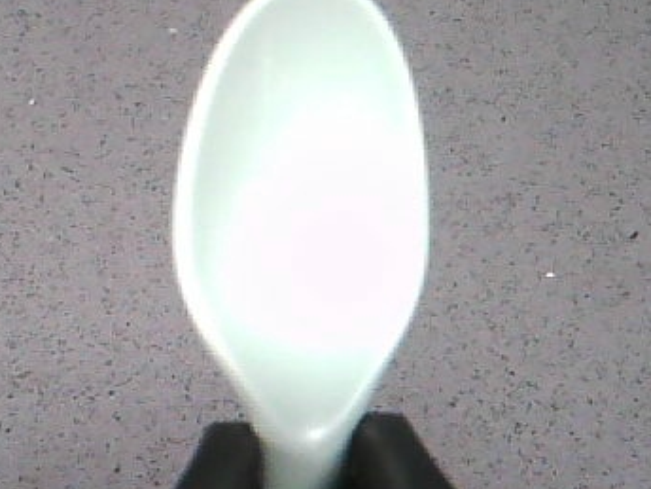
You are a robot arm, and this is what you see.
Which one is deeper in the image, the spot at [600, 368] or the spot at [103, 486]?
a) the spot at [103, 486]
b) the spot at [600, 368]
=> b
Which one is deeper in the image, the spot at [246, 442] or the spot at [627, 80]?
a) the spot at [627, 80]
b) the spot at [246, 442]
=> a
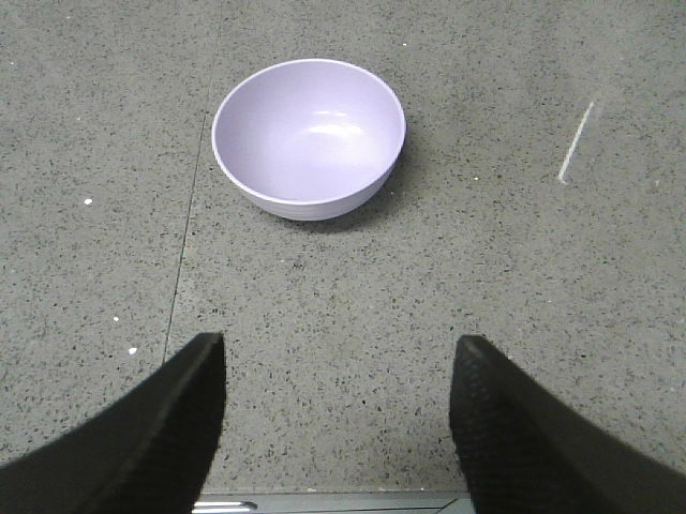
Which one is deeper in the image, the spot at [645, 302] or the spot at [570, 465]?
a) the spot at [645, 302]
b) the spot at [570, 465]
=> a
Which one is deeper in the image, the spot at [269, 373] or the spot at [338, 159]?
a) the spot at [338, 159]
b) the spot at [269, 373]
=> a
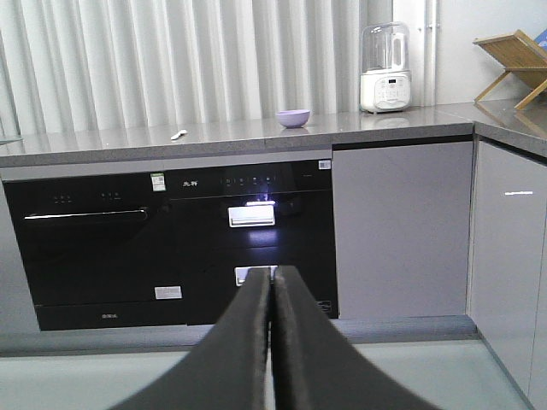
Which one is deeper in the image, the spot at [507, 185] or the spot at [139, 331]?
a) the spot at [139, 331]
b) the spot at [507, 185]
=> a
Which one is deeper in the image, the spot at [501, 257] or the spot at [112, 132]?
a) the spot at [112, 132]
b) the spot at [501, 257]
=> a
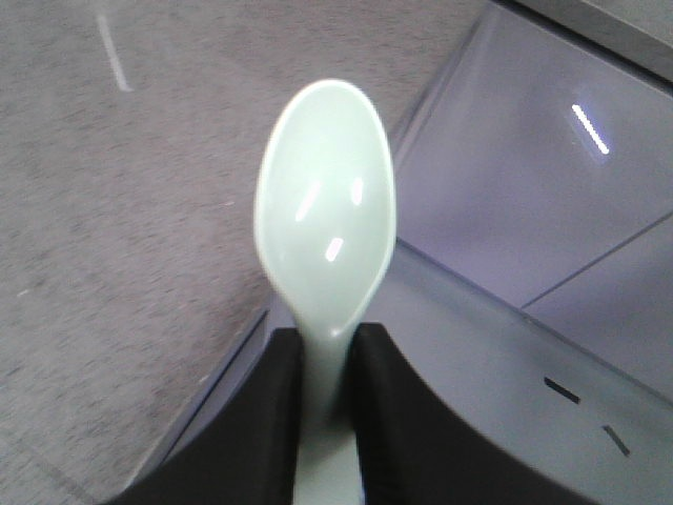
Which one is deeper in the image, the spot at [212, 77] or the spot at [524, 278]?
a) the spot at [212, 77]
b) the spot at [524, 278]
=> b
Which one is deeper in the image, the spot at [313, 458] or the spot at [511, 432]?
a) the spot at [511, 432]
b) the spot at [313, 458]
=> a
